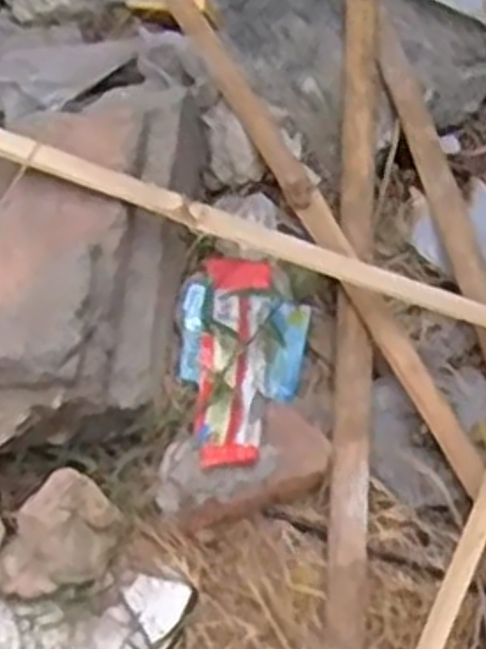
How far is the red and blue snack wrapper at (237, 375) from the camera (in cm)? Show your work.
Endpoints: (242, 258), (235, 467)
True span: about 17.7 cm
Apparent span = sqrt((242 - 235)^2 + (467 - 258)^2) = 209 px
Focal length: about 1130 px
Distance from the camera = focal length * true span / apparent span = 1130 * 17.7 / 209 = 95.7 cm
